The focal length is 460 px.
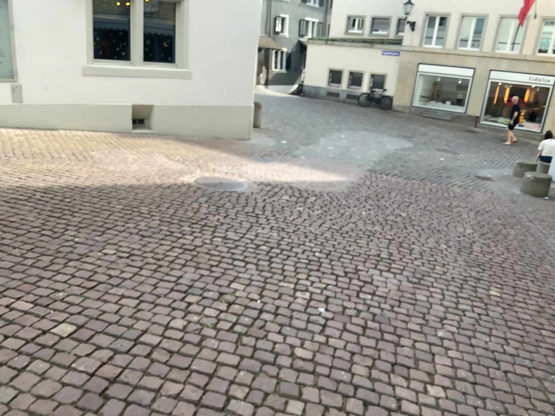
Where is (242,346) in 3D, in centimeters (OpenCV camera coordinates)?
(-16, 75, 251)

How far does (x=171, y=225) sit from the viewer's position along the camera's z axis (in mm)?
4383

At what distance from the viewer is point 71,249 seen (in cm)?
351

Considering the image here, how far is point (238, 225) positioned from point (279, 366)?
94.0 inches

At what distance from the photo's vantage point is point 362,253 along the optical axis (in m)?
4.30

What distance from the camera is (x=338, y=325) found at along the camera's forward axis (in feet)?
9.51

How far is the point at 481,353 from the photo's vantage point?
2822 mm

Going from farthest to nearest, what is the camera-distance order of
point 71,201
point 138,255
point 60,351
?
1. point 71,201
2. point 138,255
3. point 60,351

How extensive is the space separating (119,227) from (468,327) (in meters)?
2.94

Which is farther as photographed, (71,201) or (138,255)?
(71,201)

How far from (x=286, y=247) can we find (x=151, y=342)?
196 cm

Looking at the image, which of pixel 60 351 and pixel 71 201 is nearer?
pixel 60 351

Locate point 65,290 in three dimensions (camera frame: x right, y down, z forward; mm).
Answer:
(-1277, 505, 2850)

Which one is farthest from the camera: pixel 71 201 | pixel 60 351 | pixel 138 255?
pixel 71 201

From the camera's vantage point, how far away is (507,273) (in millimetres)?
4414

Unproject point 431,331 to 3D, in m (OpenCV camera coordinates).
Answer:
(1.02, 0.80, 3.00)

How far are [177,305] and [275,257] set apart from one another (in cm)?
122

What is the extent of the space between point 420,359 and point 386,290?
932 mm

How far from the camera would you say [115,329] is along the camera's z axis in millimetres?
2494

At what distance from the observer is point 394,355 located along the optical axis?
2656 mm

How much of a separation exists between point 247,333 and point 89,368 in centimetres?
86

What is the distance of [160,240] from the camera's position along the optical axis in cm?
395
